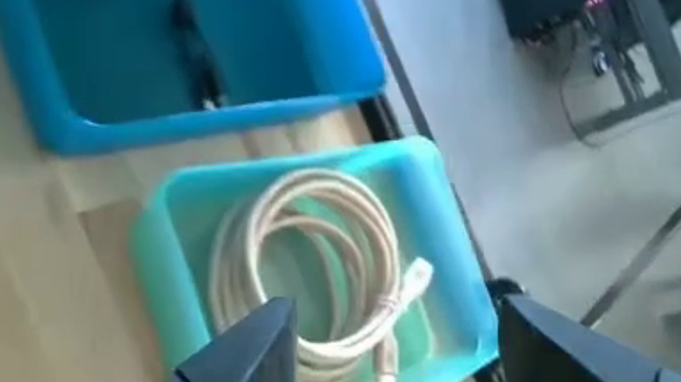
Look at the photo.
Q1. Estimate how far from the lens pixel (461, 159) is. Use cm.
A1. 218.4 cm

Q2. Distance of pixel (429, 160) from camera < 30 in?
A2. yes

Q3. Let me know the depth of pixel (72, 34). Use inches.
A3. 14.7 in

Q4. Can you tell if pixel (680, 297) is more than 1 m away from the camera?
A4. yes

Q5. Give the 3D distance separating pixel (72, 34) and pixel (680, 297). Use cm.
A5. 356.0 cm

